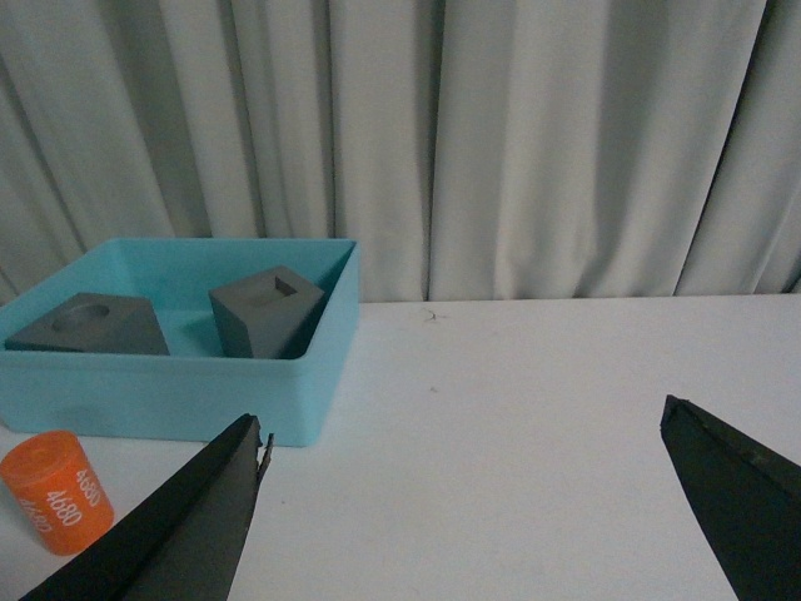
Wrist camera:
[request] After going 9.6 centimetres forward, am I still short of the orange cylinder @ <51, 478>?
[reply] yep
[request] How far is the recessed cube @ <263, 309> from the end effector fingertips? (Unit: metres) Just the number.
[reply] 0.409
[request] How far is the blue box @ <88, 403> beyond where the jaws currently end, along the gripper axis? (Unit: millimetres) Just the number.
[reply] 259
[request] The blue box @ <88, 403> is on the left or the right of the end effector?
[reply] left
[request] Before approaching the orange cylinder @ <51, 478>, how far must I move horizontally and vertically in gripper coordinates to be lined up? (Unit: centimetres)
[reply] left: 24.0, down: 19.4
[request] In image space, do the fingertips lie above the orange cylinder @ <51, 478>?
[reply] yep
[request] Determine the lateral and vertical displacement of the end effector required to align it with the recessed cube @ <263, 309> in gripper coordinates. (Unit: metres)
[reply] left: 0.143, down: 0.175
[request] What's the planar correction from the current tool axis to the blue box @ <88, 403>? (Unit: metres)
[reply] left: 0.286, down: 0.224
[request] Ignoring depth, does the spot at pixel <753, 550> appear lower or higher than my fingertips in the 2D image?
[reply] lower
